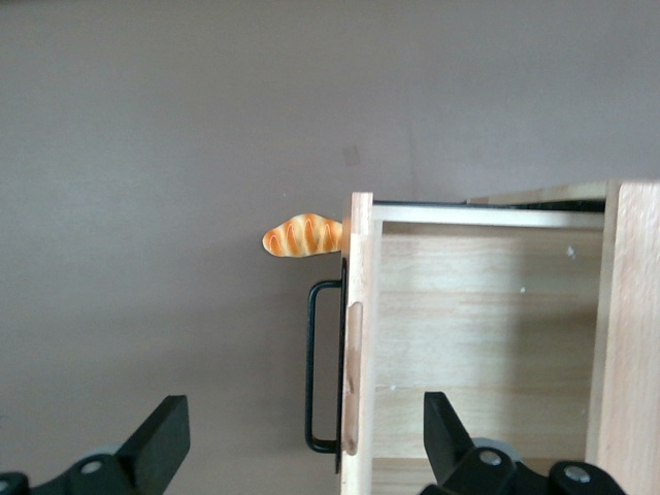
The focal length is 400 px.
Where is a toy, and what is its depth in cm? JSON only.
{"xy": [302, 237], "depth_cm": 58.8}
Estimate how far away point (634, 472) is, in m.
0.324
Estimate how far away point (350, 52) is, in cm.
60.7
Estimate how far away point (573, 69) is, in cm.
62.1
